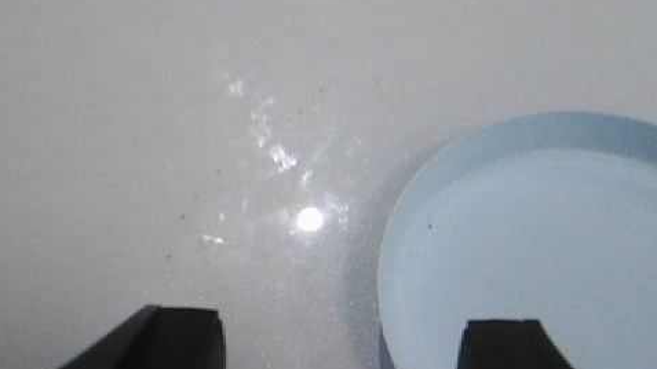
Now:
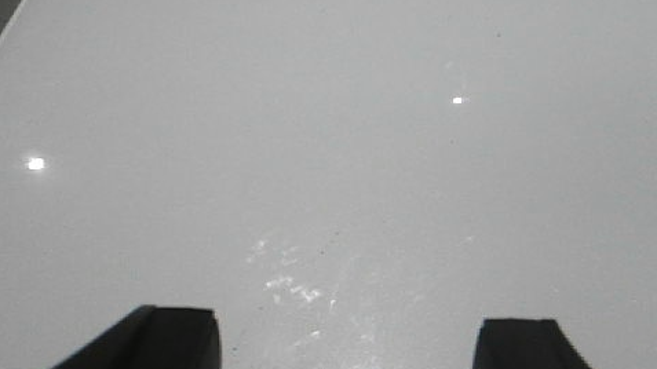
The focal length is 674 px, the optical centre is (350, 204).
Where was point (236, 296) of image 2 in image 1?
[193, 152]
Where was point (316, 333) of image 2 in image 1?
[283, 211]
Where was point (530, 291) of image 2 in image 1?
[540, 191]
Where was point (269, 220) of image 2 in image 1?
[240, 62]
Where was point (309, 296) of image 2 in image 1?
[282, 163]
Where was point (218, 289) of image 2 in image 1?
[172, 140]
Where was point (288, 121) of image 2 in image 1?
out of view
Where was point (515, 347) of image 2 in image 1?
on the gripper
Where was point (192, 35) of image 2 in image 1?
out of view
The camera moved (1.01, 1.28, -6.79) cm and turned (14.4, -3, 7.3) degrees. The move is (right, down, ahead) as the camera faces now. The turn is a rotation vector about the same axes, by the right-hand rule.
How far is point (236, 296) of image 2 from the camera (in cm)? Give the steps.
In image 1: (193, 152)
Lens distortion: small
With the camera's turn undone = (193, 152) rotated by (-14.4, 3, -7.3) degrees = (233, 340)
Parallax in y = 340 - 296 = 44 px
Pixels from centre = 340 - 204 = 136 px
Depth = (focal length · move down - pixels from centre · move ahead) / parallax = (674 · 1.28 - 136 · (-6.79)) / 44 = (862.72 - (-923.44)) / 44 = 1786.16 / 44 = 40.6 cm
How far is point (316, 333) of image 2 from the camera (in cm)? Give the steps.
In image 1: (283, 211)
Lens distortion: small
With the camera's turn undone = (283, 211) rotated by (-14.4, 3, -7.3) degrees = (329, 390)
Parallax in y = 390 - 333 = 57 px
Pixels from centre = 390 - 204 = 186 px
Depth = (focal length · move down - pixels from centre · move ahead) / parallax = (674 · 1.28 - 186 · (-6.79)) / 57 = (862.72 - (-1262.94)) / 57 = 2125.66 / 57 = 37.3 cm
